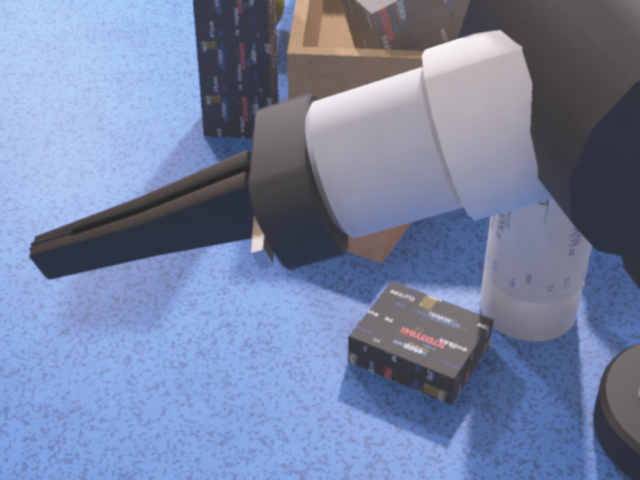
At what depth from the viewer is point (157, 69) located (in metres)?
1.142

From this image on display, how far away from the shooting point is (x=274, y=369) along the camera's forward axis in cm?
82.5

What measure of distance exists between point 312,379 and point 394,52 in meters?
0.296

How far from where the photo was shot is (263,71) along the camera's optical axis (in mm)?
999

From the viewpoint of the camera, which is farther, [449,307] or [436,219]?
[436,219]

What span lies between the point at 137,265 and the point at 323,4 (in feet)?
1.501

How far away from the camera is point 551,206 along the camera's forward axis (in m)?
0.762

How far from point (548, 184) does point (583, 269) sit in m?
0.415

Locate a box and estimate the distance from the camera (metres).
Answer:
[420, 342], 0.807 metres

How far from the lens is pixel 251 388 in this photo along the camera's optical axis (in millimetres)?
810

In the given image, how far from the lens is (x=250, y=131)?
1043mm

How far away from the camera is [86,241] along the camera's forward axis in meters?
0.494

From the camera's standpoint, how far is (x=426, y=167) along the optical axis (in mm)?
437

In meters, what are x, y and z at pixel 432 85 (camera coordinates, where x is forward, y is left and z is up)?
(0.431, -0.044, 0.060)

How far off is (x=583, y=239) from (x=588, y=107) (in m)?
0.417

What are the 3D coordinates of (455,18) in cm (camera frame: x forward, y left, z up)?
(97.6, -11.9, 19.5)

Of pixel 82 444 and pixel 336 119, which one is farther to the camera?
pixel 82 444

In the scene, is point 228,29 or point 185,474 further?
point 228,29
